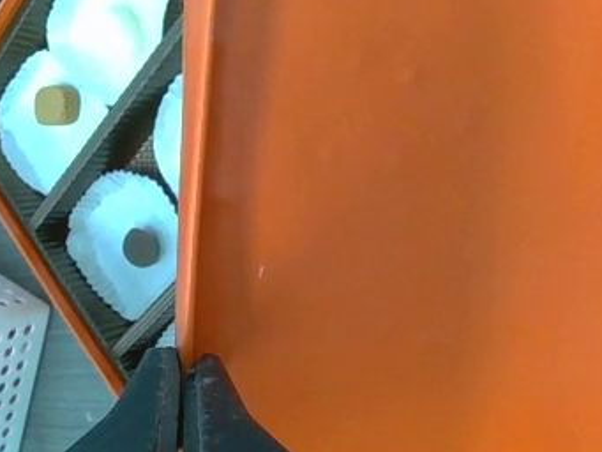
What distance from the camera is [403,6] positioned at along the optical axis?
0.498 ft

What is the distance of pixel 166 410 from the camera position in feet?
0.346

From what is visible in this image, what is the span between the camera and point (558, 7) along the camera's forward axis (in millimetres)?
165

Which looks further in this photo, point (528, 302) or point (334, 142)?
point (528, 302)

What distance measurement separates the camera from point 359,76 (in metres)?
0.151

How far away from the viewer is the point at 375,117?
0.153 meters

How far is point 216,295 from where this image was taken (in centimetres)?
14.6

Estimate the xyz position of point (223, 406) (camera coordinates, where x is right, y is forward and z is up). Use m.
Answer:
(-0.011, 0.108, -0.026)

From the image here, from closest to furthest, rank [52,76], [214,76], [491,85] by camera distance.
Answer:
1. [214,76]
2. [491,85]
3. [52,76]

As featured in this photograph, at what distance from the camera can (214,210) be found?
0.470 feet

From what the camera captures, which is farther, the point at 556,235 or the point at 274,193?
the point at 556,235

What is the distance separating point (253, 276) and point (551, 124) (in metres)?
0.071

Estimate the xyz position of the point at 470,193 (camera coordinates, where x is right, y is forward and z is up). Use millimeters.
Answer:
(34, 165, 6)

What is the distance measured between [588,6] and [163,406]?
0.121 metres

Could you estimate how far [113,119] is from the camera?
44.7 centimetres

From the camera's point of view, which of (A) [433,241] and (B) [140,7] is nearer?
(A) [433,241]

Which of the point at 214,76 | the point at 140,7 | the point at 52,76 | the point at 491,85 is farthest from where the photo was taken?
the point at 52,76

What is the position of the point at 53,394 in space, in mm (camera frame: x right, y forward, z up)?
(-187, 553, -128)

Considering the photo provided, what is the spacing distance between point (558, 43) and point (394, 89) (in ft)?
0.123

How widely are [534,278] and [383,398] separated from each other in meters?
0.043

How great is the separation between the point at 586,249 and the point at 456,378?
4.1 cm

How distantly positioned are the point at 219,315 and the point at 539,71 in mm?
82

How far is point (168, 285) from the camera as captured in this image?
480 mm
